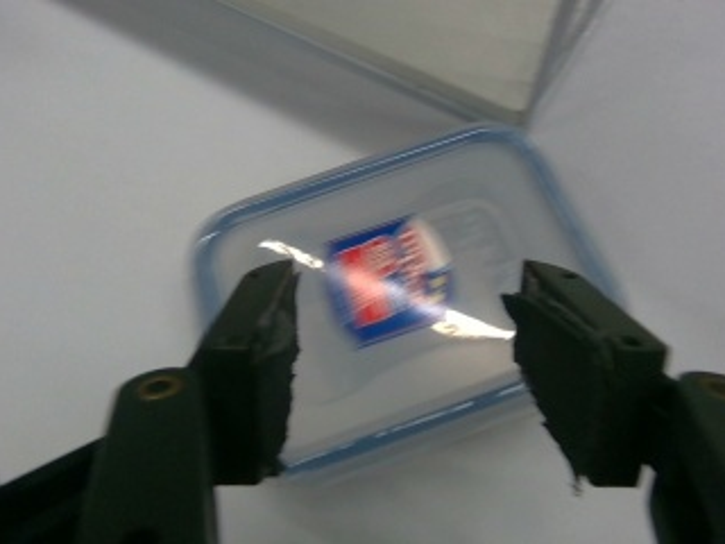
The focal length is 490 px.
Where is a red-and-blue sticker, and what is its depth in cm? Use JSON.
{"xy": [388, 261], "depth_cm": 15.9}
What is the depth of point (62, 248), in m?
0.231
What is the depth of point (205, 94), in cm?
25.6
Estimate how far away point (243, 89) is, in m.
0.254
